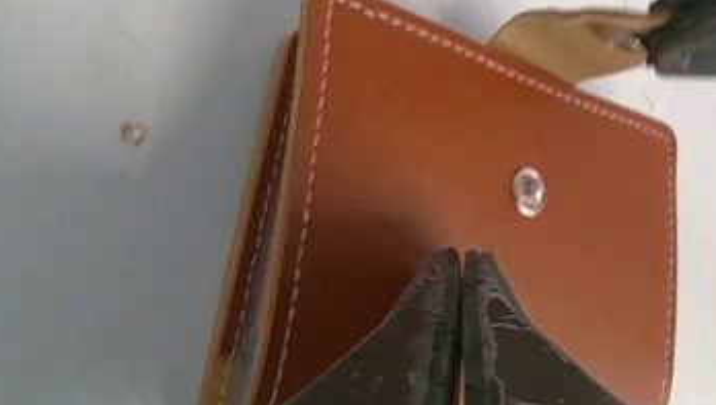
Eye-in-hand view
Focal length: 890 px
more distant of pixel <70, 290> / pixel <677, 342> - Pixel <677, 342>.
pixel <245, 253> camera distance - 15.0cm.
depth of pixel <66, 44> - 13.5cm.
